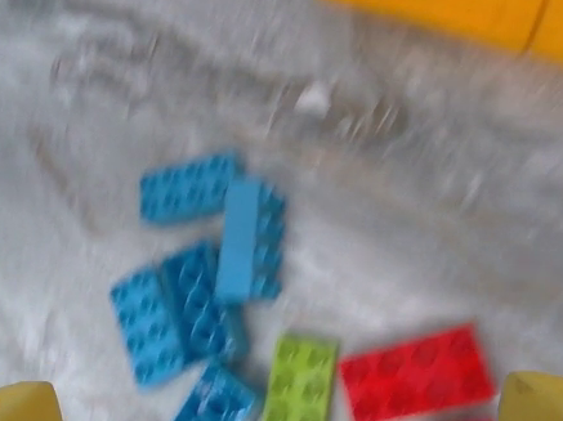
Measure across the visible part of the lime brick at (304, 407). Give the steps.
True size ≈ 3.2 cm
Endpoints: (266, 401), (328, 411)
Apparent size = √((328 − 266)² + (411 − 401)²) = 63 px
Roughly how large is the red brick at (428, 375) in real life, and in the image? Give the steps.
True size ≈ 6.3 cm
Endpoints: (347, 398), (485, 360)
Apparent size = √((485 − 347)² + (398 − 360)²) = 143 px
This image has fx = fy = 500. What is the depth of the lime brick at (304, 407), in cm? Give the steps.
Distance = focal length × true size / apparent size = 500 × 3.2 / 63 = 25.4 cm
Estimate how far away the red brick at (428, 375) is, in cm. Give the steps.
Distance = focal length × true size / apparent size = 500 × 6.3 / 143 = 22.0 cm
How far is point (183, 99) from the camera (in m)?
0.34
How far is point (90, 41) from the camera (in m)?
0.39
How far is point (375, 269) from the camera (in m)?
0.26
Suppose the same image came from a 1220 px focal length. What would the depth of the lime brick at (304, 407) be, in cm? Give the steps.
Distance = focal length × true size / apparent size = 1220 × 3.2 / 63 = 62.0 cm
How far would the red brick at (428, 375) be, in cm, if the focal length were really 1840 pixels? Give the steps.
Distance = focal length × true size / apparent size = 1840 × 6.3 / 143 = 81.1 cm
